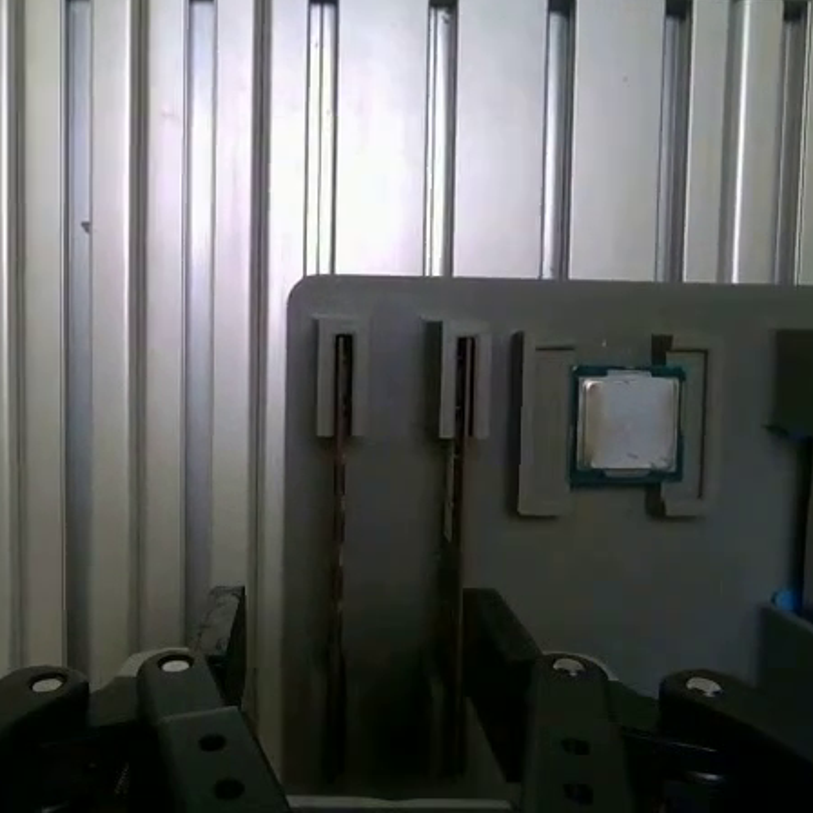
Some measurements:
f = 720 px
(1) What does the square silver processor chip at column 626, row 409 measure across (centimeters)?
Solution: Around 3cm across.
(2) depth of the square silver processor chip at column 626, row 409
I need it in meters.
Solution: About 0.22m from the camera.
